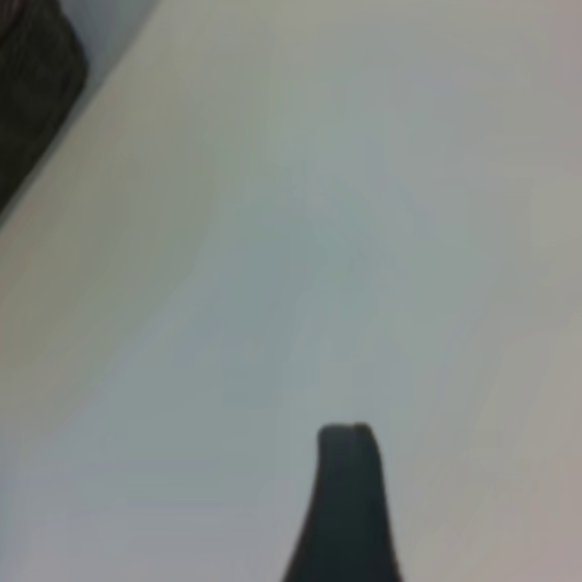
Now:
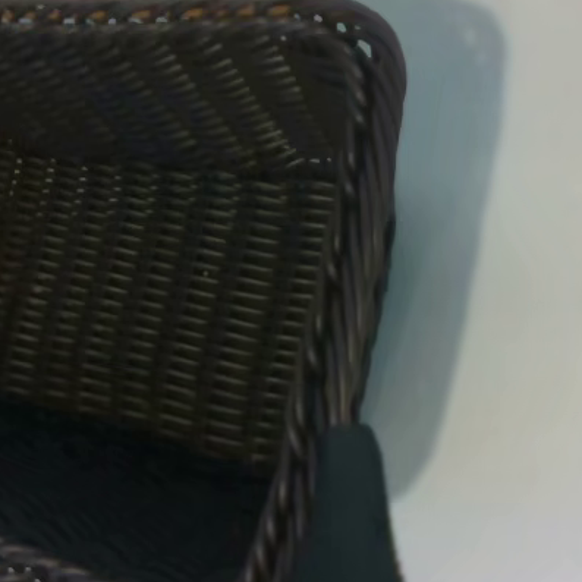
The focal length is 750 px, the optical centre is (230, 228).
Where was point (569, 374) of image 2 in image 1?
[580, 371]
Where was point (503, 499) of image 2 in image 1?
[511, 494]
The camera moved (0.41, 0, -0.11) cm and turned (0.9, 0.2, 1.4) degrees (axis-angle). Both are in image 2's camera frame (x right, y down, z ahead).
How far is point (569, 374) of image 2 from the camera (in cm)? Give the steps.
In image 1: (580, 371)
Lens distortion: small
With the camera's turn undone = (580, 371) rotated by (-0.9, -0.2, -1.4) degrees = (581, 374)
Shift in x = 581 - 569 = 12 px
Pixels from centre = 581 - 230 = 351 px
Depth = (focal length · move right - pixels from centre · move ahead) / shift = (750 · 0.41 - 351 · (-0.11)) / 12 = (307.5 - (-38.61)) / 12 = 346.11 / 12 = 28.8 cm
